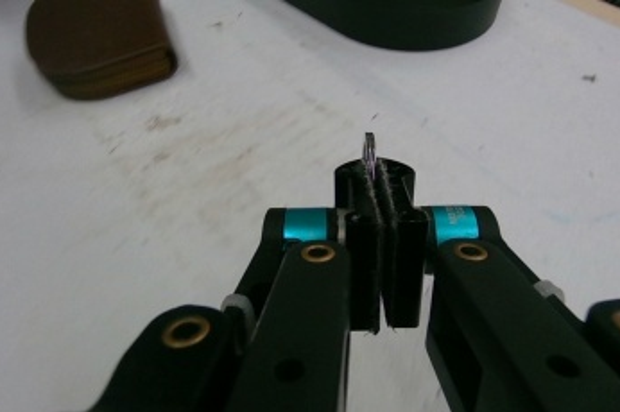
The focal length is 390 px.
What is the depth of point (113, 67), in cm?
24.0
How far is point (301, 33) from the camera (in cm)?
29.8
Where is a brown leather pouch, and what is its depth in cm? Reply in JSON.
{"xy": [101, 52], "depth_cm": 24.1}
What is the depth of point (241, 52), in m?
0.282
